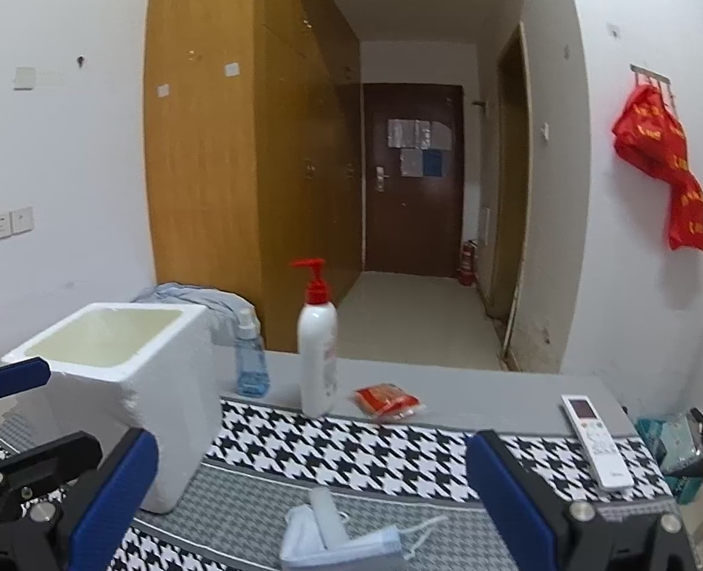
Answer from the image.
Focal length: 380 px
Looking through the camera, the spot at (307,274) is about seven feet away.
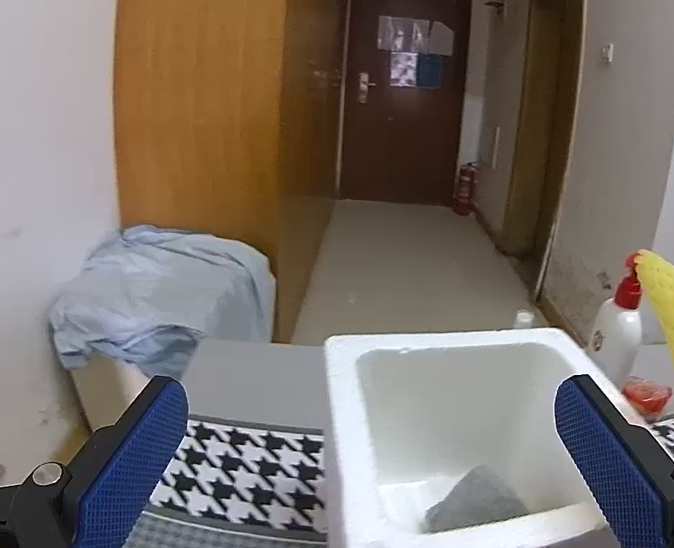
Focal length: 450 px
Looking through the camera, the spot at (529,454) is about one foot away.
